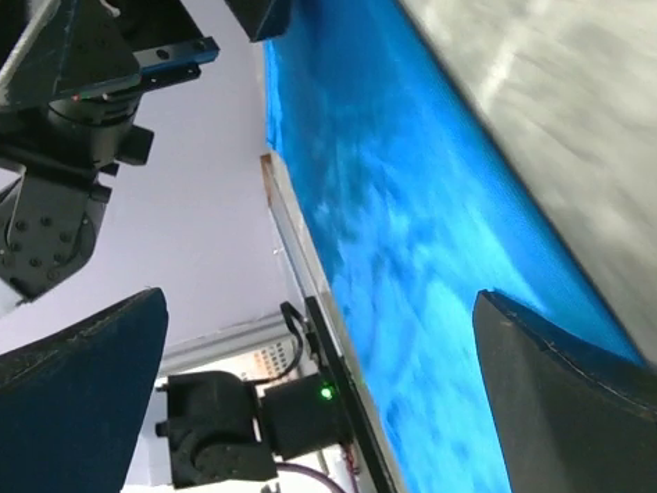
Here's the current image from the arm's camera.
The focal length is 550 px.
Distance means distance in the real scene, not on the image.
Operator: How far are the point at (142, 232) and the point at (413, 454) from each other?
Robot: approx. 0.47m
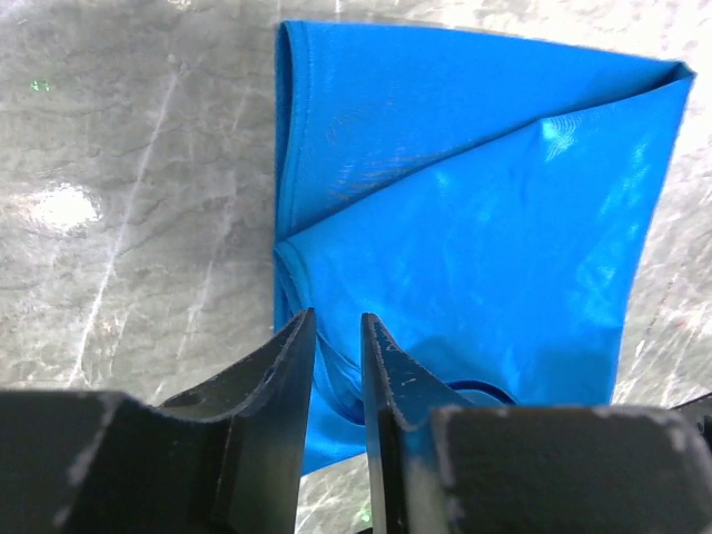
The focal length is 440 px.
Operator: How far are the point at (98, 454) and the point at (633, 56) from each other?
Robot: approx. 0.29m
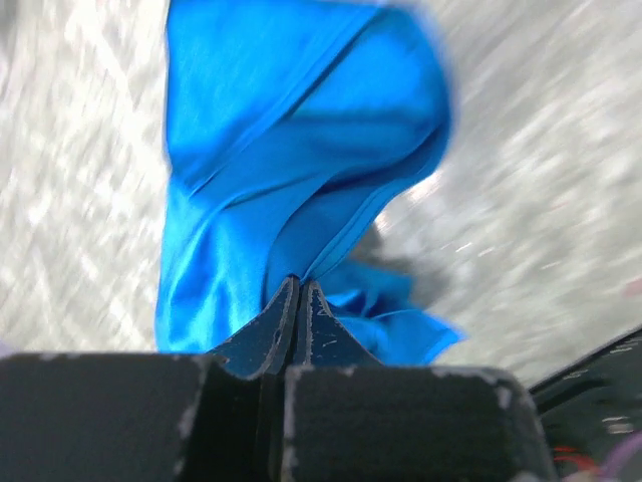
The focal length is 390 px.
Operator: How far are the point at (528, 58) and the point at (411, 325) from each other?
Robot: approx. 0.17m
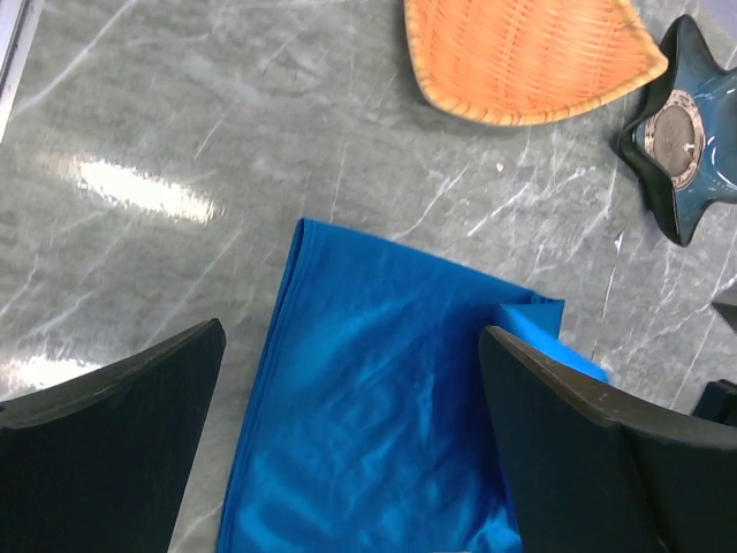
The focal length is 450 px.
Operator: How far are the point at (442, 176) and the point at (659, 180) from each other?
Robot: approx. 0.24m
